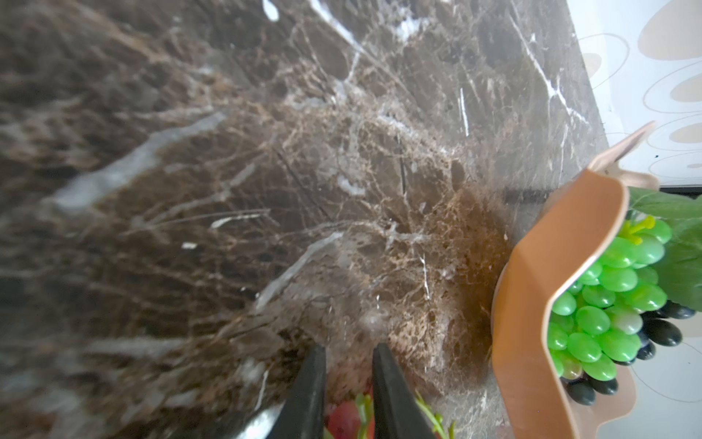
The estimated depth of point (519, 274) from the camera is 0.13 metres.
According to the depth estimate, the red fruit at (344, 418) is 0.10 metres from the camera.
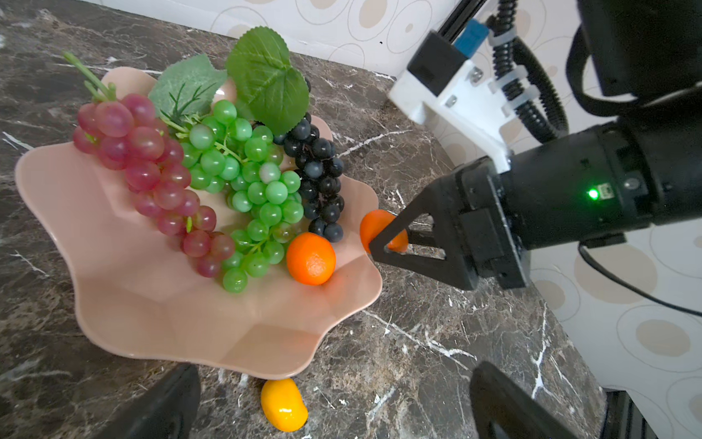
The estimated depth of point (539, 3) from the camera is 0.53 metres.
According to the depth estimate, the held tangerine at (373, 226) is 0.23 metres from the camera.
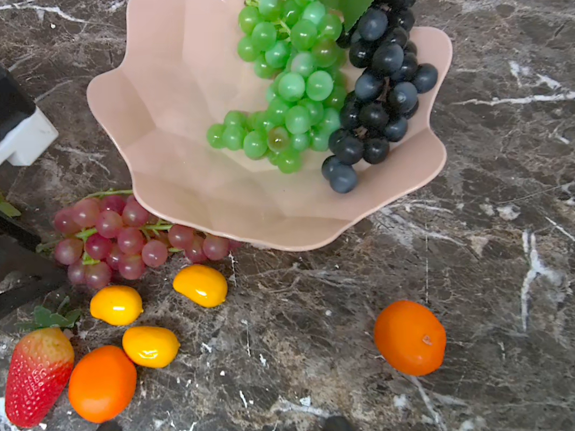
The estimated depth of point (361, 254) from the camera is 0.29 metres.
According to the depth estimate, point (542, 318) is 0.28 metres from the camera.
